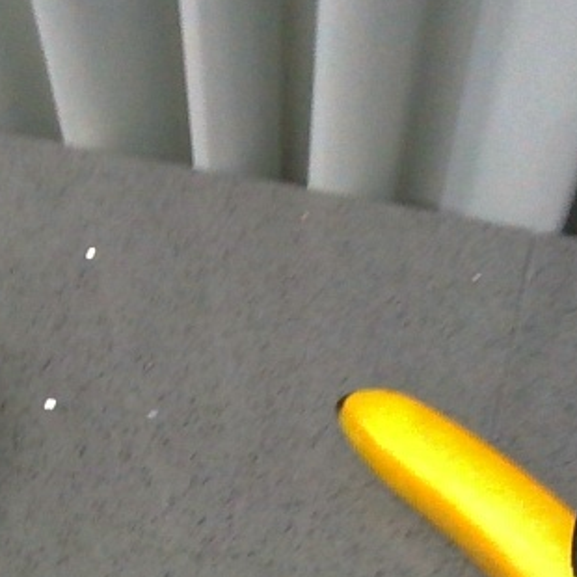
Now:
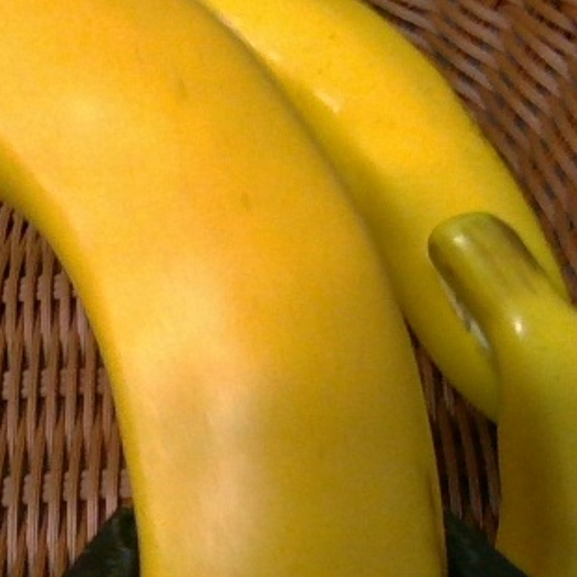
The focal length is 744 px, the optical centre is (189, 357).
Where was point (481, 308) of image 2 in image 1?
out of view
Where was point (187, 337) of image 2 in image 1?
out of view
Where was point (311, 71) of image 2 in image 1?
out of view
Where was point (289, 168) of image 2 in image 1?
out of view
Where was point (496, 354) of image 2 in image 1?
out of view
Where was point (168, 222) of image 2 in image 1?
out of view
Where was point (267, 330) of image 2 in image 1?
out of view
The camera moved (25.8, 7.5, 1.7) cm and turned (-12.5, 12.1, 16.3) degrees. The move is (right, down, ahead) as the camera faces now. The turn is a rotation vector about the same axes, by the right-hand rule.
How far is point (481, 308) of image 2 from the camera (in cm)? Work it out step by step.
Match in image 1: out of view, so can't triangulate
Depth: about 13.9 cm
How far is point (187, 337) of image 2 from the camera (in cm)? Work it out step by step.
Match in image 1: out of view, so can't triangulate
Depth: about 7.6 cm
